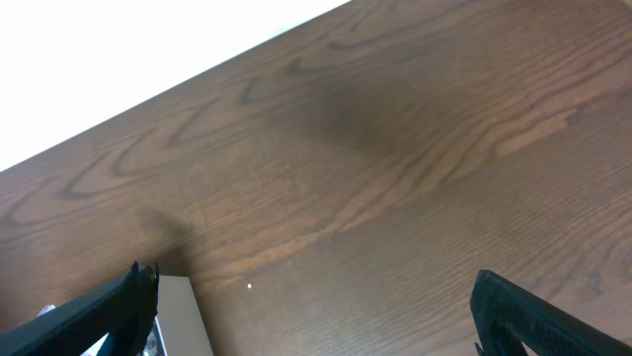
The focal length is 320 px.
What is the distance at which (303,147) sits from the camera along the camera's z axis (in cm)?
46.8

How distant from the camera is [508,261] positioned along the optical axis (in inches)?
14.53

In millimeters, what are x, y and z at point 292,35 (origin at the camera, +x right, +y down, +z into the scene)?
(-34, -240, 541)

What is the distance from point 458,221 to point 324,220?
0.168 metres

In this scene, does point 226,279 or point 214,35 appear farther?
point 214,35

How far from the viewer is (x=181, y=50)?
0.509 meters

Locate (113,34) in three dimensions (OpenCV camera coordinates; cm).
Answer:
(-28.3, -20.1, 44.9)

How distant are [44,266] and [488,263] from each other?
625 mm

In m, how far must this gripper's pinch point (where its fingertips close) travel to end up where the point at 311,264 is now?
0.325

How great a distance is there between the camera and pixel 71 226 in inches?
19.59

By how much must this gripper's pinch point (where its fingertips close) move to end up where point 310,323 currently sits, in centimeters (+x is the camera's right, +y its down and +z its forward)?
(-0.3, 14.4, 29.3)

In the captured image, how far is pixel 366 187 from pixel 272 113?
189mm

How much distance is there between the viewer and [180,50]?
0.508 meters

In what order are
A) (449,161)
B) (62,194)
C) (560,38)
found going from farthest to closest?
(62,194) > (560,38) > (449,161)

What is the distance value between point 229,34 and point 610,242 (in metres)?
0.582

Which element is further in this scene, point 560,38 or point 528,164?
point 560,38

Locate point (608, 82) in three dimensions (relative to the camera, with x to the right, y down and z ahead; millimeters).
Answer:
(386, -123, 415)

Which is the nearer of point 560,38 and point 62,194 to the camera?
point 560,38

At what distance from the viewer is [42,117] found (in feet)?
1.685

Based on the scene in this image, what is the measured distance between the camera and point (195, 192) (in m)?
0.477

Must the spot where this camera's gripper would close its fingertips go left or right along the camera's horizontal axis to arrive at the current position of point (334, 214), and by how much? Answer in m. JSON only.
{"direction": "right", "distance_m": 0.028}

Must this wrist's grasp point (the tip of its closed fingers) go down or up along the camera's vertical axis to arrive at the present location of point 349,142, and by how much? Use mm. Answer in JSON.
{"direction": "up", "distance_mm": 83}

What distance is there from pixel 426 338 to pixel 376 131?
0.878 ft

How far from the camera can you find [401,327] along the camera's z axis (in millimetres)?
368

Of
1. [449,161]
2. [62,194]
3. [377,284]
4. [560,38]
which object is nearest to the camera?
[377,284]

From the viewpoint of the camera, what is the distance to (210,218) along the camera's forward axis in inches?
18.03

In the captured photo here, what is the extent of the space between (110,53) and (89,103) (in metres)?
0.107
